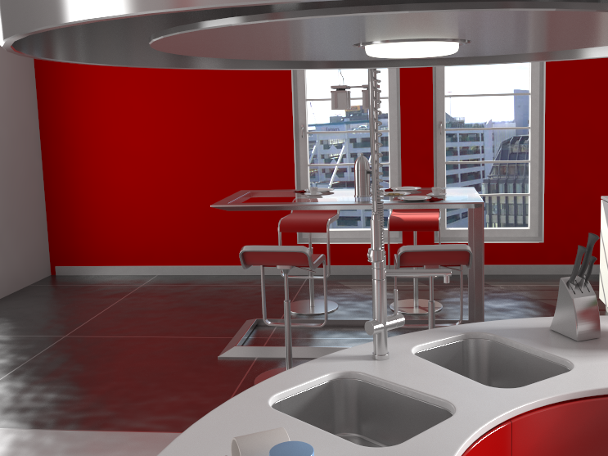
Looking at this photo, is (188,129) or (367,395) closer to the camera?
(367,395)

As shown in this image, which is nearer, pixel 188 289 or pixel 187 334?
pixel 187 334

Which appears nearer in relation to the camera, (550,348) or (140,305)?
(550,348)

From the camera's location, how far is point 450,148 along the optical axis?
6.71 meters

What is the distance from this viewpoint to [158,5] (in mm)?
344

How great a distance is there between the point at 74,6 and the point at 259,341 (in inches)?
188

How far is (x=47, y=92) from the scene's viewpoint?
7088 mm

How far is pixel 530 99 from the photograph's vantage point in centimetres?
651

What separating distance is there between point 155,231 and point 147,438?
369 centimetres

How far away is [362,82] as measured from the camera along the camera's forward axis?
22.1 ft

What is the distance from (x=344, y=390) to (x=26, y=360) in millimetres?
3489

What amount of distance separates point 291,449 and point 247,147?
5.71 m

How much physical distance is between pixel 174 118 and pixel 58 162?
1257 mm

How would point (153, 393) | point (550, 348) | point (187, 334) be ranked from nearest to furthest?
1. point (550, 348)
2. point (153, 393)
3. point (187, 334)

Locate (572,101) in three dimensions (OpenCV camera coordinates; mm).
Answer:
(2402, -1127, 6347)

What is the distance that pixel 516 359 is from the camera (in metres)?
2.18

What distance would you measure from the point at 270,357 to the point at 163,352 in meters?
0.75

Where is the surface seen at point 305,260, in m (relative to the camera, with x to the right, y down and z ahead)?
(0.01, 0.18, 3.98)

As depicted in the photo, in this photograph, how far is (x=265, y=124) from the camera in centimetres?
681

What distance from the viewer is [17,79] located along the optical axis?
678cm

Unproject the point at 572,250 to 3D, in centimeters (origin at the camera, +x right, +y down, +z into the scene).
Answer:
(247, 20, 657)

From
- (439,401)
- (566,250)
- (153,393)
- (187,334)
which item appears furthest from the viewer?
(566,250)

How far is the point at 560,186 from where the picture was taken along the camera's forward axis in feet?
21.3
